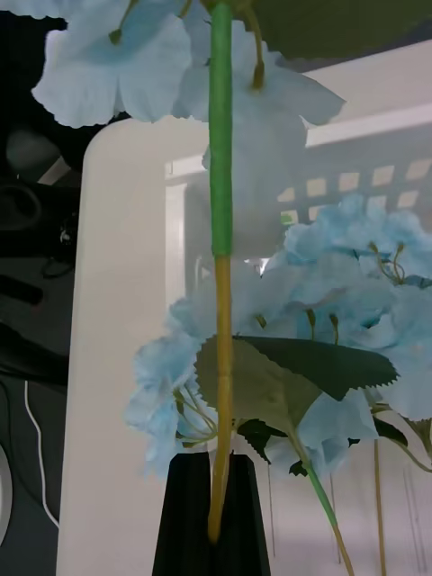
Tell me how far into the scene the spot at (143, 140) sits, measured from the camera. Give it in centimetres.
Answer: 44.0 centimetres
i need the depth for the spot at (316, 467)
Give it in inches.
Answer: 7.8 inches
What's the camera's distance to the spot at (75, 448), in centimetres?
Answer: 36.9 centimetres
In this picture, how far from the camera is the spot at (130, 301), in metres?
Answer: 0.391 metres
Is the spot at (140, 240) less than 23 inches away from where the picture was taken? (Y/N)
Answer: Y
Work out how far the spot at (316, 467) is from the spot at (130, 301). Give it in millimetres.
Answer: 261 millimetres
